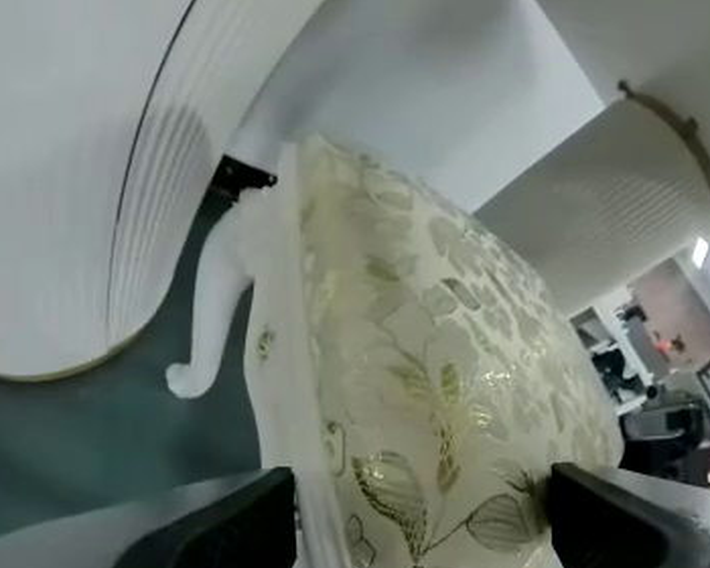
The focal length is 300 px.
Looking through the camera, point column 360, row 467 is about 3.1 in away.
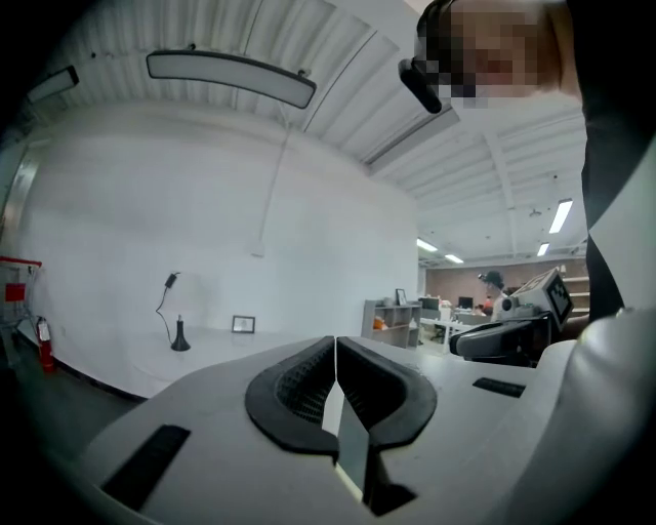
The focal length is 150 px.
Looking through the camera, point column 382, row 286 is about 63.7 in away.
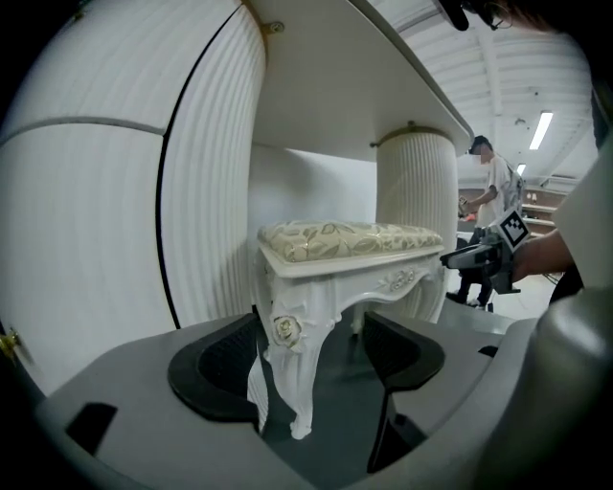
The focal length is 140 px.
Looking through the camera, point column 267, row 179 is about 20.3 in away.
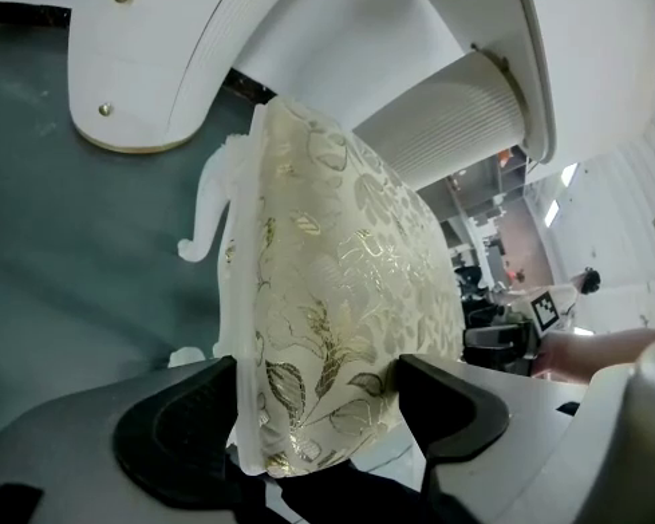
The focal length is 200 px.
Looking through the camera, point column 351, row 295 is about 4.2 in away.
